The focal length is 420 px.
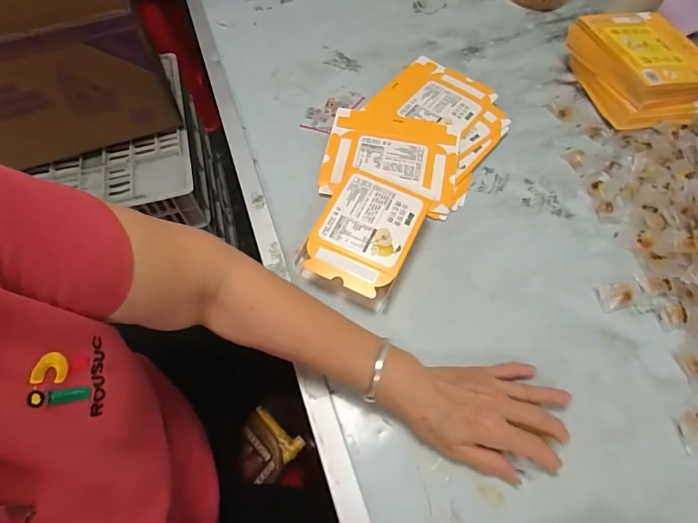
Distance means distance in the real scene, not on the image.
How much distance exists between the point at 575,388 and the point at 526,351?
5.6cm

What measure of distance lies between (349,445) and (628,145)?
0.531 m

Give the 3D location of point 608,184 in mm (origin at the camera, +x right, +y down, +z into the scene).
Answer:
(330, -99, 512)

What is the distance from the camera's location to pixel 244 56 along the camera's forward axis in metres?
0.671

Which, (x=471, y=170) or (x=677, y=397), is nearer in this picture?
(x=677, y=397)

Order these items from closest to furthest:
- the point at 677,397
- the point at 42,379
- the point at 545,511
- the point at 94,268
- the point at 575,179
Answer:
1. the point at 42,379
2. the point at 94,268
3. the point at 545,511
4. the point at 677,397
5. the point at 575,179

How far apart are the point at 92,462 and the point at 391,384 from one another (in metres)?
0.221

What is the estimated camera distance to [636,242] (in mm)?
476

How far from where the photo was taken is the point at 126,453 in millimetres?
271

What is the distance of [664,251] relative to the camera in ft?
1.508

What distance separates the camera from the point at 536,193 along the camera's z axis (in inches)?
20.73

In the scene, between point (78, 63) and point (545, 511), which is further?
point (78, 63)

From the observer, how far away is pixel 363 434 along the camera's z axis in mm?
400

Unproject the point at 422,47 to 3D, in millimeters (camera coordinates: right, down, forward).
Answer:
(121, -351, 656)

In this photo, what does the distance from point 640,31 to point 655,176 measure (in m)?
0.240

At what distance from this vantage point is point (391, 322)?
44.8cm

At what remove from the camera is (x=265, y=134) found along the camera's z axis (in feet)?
1.905

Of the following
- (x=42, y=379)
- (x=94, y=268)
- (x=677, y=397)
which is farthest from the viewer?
(x=677, y=397)

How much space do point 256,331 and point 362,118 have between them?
33.9 cm

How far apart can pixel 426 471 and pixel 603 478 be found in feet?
0.517

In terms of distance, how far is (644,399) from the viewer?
409 mm

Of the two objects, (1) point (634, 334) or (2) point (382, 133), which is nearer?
(1) point (634, 334)

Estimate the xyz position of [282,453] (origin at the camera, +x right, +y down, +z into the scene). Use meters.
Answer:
(-0.082, 0.238, 0.543)
